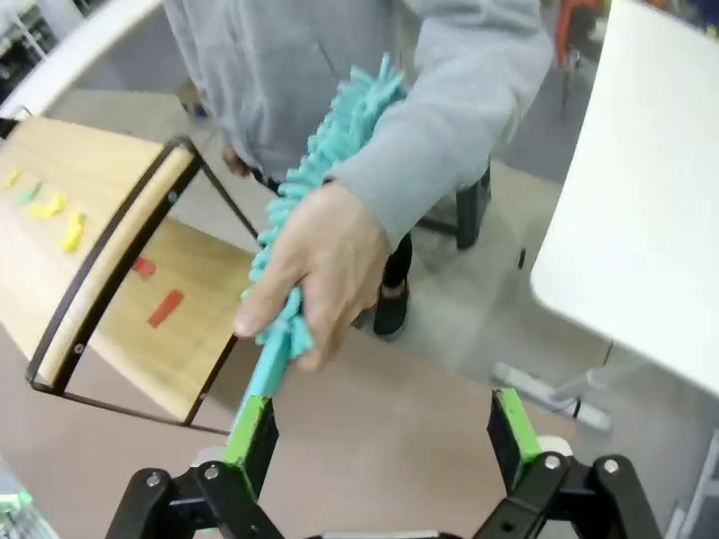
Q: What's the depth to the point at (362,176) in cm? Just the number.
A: 24.3
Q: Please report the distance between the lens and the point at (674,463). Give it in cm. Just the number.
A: 103.6
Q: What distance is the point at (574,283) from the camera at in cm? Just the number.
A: 54.0
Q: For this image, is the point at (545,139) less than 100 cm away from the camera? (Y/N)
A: N.
